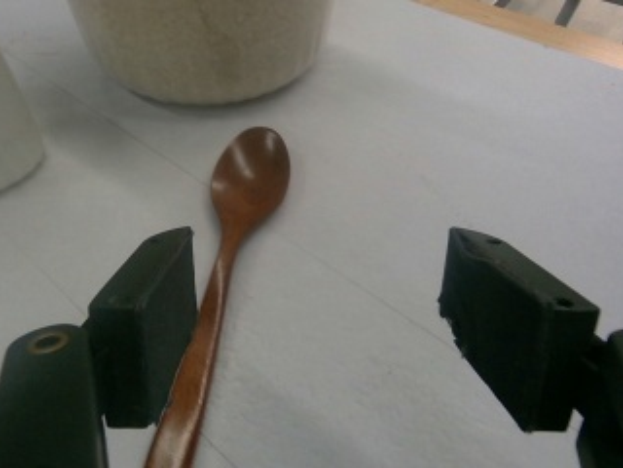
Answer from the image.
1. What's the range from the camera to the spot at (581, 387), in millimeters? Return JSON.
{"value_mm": 72}
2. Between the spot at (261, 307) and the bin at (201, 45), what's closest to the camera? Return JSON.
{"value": "spot at (261, 307)"}
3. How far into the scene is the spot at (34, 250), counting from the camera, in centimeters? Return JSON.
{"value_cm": 20.0}
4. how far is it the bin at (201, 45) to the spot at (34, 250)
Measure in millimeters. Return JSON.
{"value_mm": 138}
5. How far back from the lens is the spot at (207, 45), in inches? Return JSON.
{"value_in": 9.0}
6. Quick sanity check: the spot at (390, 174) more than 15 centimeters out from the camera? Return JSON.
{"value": true}
